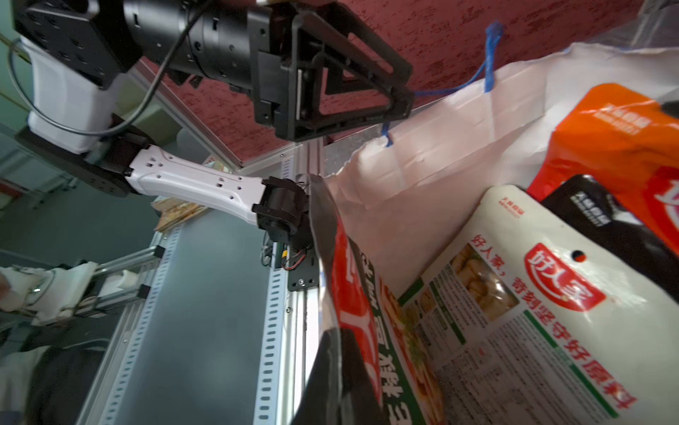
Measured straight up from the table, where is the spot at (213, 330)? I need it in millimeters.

0 millimeters

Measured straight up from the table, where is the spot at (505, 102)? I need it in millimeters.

248 millimeters

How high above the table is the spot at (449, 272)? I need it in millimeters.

105 millimeters

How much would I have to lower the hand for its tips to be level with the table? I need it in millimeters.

288 millimeters

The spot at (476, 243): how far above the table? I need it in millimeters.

127 millimeters

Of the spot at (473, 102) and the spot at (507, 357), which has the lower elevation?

the spot at (507, 357)

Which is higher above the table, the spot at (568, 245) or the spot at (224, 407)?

the spot at (568, 245)

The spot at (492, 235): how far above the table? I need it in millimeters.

137 millimeters

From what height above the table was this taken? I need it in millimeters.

387 millimeters

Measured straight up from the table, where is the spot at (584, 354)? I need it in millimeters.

140 millimeters

